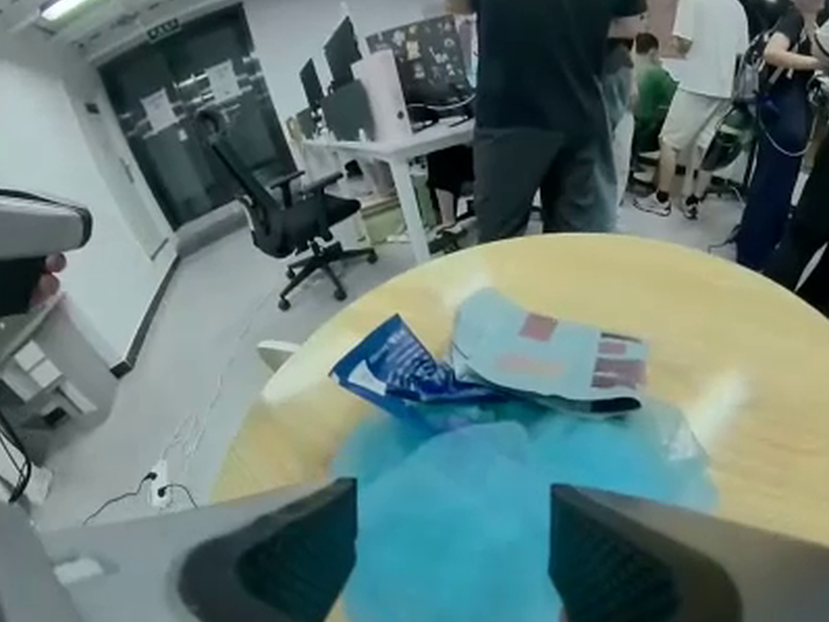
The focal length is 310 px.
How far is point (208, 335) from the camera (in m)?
1.73
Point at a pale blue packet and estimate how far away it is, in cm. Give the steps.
Location: (553, 352)
Opposite edges: (454, 326), (643, 382)
Size in pixels = √((643 - 454)² + (382 - 326)²) = 197 px
Actual size ≈ 15.2 cm
Distance = focal length · actual size / size in pixels = 310 · 15.2 / 197 = 23.9 cm
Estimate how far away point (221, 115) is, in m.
1.09
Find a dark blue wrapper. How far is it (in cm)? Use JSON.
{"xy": [393, 369], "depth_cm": 20.5}
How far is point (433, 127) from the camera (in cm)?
115.0
